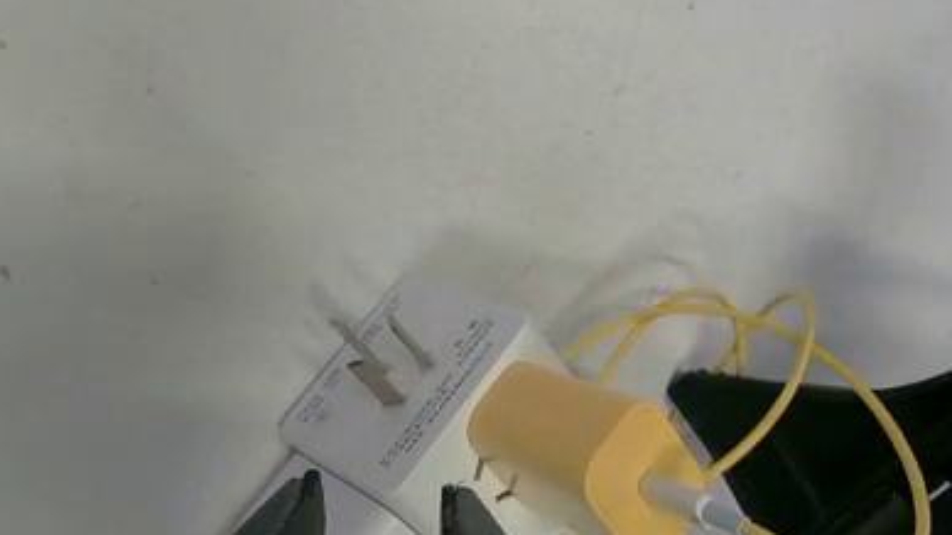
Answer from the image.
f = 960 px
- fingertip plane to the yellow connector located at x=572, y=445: 43 millimeters
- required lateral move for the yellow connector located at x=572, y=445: right
